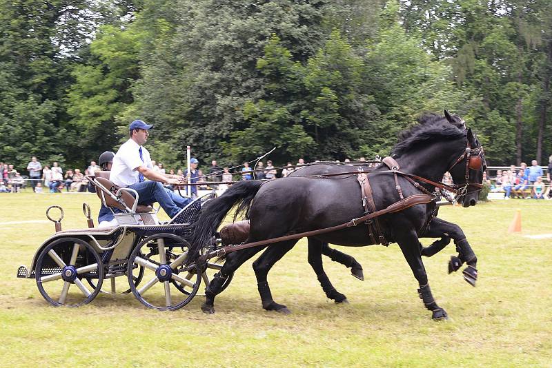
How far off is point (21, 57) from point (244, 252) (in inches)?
1546

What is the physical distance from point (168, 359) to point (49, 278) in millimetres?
2724

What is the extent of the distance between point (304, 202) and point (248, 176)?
597 inches

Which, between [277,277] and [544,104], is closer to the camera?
[277,277]

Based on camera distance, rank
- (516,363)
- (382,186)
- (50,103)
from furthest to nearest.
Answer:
(50,103) > (382,186) > (516,363)

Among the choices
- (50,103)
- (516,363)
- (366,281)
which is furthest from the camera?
(50,103)

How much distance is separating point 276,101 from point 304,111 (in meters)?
1.50

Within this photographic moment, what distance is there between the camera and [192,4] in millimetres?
31359

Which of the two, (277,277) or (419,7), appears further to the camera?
(419,7)

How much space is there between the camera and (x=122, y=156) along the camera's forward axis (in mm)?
7570

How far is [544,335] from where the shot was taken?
20.6ft

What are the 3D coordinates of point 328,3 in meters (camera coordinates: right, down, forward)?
(2.32, -8.02, 30.28)

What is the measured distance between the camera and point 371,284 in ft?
29.7

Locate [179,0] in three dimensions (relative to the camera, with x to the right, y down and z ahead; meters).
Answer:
(-4.74, -8.98, 33.28)

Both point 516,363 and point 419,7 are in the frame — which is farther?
point 419,7

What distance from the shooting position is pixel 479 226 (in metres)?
15.6

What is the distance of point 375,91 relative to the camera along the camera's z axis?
3203 centimetres

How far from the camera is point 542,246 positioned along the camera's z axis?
12.3 meters

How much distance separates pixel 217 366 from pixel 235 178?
19.6m

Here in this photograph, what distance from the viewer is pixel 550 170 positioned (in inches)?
1000

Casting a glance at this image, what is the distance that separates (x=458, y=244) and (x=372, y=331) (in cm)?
153

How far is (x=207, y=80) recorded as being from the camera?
30141mm

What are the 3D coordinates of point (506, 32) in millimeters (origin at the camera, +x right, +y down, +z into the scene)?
(14701, -9676, 43531)
